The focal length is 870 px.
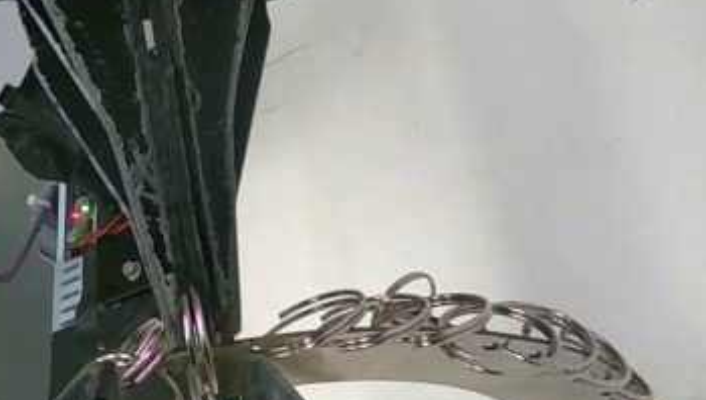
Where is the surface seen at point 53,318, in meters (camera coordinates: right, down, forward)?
(-0.218, 0.085, 0.607)

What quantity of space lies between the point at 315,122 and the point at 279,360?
1.397 feet

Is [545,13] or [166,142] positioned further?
[545,13]

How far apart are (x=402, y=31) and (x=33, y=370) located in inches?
13.57

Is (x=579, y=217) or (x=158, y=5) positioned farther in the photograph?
(x=579, y=217)

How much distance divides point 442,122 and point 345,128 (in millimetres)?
65

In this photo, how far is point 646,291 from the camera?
1.444ft

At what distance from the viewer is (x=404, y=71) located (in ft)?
1.876

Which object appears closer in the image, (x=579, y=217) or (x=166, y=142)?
(x=166, y=142)

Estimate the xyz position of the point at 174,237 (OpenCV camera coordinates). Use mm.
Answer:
(-32, 7, 153)

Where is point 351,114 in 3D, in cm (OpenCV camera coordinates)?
(-0.3, -5.4, 57.5)

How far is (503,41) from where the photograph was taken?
54.8cm

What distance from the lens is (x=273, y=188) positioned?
57.3 cm

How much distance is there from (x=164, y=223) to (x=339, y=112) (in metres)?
0.433

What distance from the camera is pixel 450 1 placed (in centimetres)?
58.4

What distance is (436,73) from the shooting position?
560 mm

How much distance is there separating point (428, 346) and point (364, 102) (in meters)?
0.414

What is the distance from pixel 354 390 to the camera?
0.478 m

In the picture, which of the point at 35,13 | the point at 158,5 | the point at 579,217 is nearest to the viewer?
the point at 158,5

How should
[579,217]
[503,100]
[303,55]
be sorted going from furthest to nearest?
1. [303,55]
2. [503,100]
3. [579,217]

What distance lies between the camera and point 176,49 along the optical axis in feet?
0.477

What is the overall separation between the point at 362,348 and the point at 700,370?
0.290 m

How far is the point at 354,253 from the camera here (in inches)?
20.54
